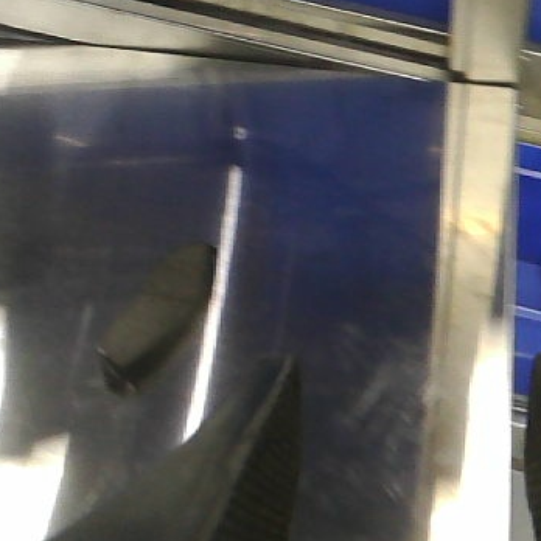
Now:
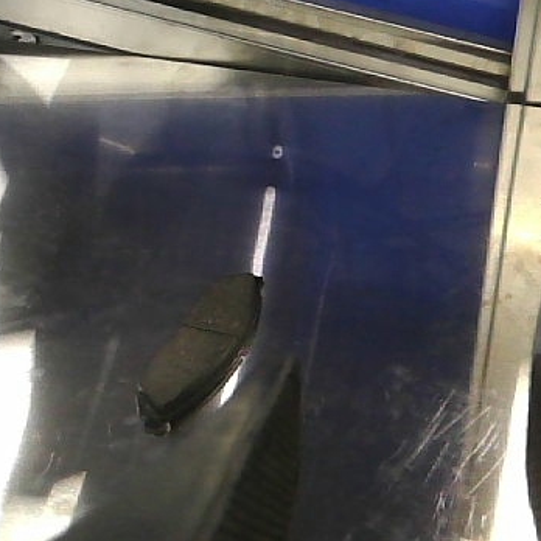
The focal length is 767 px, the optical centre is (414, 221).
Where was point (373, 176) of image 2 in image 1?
[323, 153]
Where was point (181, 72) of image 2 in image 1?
[131, 59]
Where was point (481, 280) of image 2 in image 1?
[432, 248]
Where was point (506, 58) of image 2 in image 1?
[444, 39]
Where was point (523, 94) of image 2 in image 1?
[462, 73]
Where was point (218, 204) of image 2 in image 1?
[173, 183]
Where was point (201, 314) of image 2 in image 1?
[160, 283]
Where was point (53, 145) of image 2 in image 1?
[7, 132]
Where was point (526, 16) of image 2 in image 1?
out of view
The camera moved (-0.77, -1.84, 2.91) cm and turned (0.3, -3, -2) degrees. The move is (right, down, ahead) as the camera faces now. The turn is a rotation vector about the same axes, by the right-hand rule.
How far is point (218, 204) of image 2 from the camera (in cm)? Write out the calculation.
In image 1: (173, 183)
Lens distortion: small
Without the rotation = (173, 183) rotated by (-0.3, 3, 2) degrees = (218, 180)
Disparity in y = 180 - 204 = -24 px
Pixels from centre = 180 - 221 = -41 px
Depth = (focal length × move down - pixels from centre × move ahead) / disparity = (767 × (-1.84) - (-41) × 2.91) / (-24) = (-1411.28 - (-119.31)) / (-24) = -1291.97 / (-24) = 53.8 cm
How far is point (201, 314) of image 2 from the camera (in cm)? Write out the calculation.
In image 1: (160, 283)
Lens distortion: small
Without the rotation = (160, 283) rotated by (-0.3, 3, 2) degrees = (202, 278)
Disparity in y = 278 - 314 = -36 px
Pixels from centre = 278 - 221 = 57 px
Depth = (focal length × move down - pixels from centre × move ahead) / disparity = (767 × (-1.84) - 57 × 2.91) / (-36) = (-1411.28 - 165.87) / (-36) = -1577.15 / (-36) = 43.8 cm
